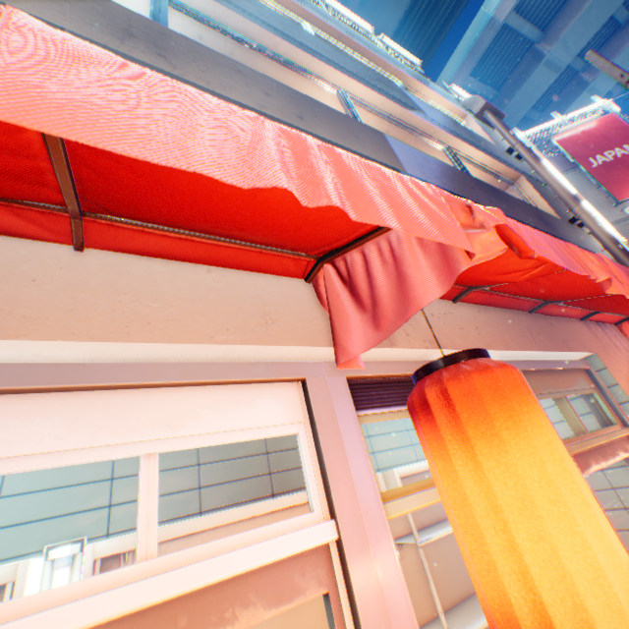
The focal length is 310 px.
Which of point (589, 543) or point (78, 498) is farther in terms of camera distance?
point (78, 498)

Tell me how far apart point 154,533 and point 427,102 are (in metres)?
11.1

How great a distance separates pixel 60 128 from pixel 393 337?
76.1 inches

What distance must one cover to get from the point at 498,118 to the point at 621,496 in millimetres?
10640

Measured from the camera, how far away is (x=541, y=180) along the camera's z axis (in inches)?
351

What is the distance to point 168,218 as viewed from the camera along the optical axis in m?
1.24

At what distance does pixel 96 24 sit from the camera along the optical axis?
8.22 feet

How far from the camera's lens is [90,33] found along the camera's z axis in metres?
2.39

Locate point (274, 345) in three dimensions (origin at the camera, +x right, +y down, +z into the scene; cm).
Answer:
(-21, 16, 163)

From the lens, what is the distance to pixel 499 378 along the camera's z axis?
1072 millimetres

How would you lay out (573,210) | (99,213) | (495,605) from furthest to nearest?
(573,210), (99,213), (495,605)

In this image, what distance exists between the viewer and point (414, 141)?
6.57 metres

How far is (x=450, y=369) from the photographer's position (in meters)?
1.16

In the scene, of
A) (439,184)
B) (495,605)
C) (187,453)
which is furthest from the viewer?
(439,184)

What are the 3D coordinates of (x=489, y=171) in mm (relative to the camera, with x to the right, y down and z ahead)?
(4269, -3479, 7652)

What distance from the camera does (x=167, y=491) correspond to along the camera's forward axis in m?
2.70

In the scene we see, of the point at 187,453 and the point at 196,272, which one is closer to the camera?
the point at 196,272

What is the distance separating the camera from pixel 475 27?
822 inches

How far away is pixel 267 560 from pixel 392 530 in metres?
2.69

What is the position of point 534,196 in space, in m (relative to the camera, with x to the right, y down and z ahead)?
(5.48, -2.96, 7.85)

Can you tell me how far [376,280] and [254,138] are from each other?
0.90 meters

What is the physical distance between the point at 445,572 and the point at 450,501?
3296 mm

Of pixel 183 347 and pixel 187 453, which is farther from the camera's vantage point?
pixel 187 453
